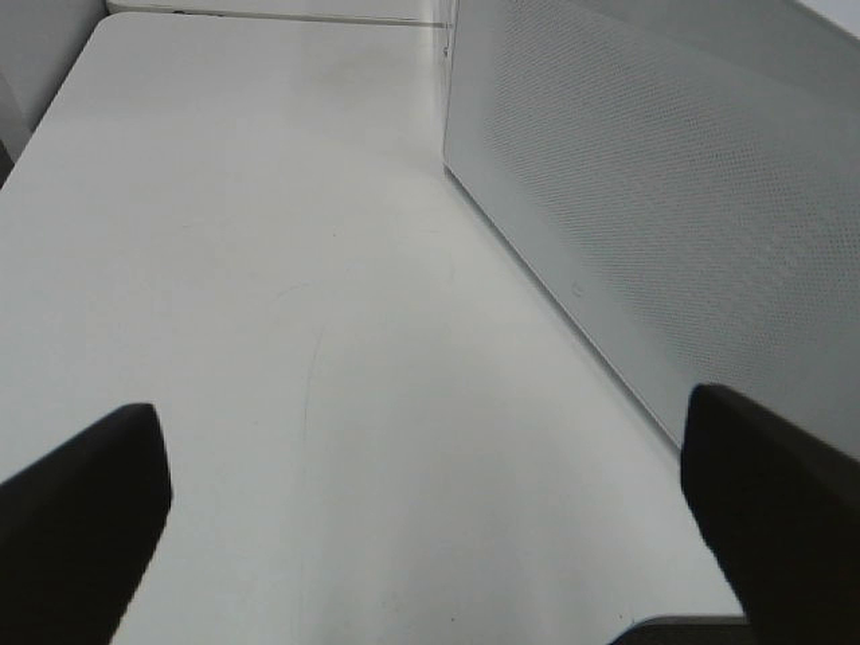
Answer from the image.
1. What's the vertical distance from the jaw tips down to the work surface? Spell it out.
Twenty-three centimetres
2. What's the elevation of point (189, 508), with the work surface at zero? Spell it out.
Zero centimetres
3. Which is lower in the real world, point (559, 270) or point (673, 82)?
Point (559, 270)
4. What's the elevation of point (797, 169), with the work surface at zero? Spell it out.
Nineteen centimetres
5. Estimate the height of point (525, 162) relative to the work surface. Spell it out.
Eight centimetres
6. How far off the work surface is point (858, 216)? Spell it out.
Nineteen centimetres
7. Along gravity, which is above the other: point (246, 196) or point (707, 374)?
Point (707, 374)
